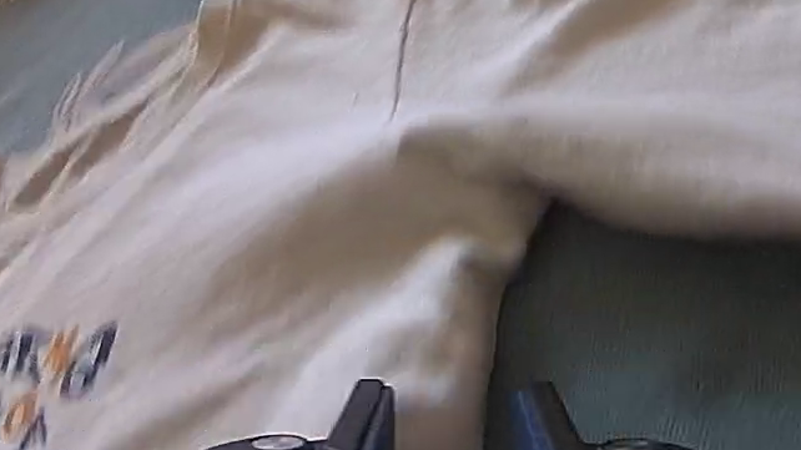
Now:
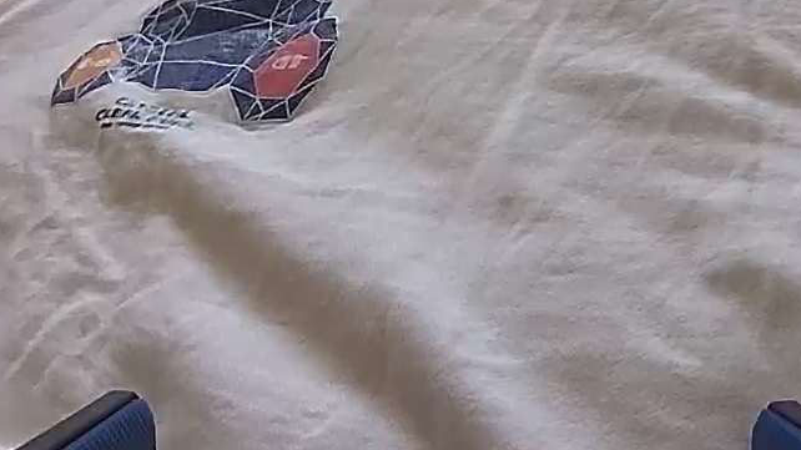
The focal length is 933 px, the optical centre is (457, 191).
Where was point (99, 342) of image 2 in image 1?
out of view
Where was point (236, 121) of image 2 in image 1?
out of view
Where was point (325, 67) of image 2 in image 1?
out of view
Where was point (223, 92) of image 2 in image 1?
out of view
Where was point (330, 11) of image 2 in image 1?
out of view
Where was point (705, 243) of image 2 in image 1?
out of view
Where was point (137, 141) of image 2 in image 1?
out of view
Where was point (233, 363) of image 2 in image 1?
out of view
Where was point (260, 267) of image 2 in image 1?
out of view
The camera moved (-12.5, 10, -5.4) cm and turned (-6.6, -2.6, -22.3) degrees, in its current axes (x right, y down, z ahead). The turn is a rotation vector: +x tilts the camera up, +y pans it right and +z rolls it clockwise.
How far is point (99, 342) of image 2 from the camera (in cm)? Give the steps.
Same point in image 1: out of view, so can't triangulate
Estimated depth ≈ 20.1 cm
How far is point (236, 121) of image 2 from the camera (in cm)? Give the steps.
Same point in image 1: out of view, so can't triangulate
Estimated depth ≈ 25.4 cm
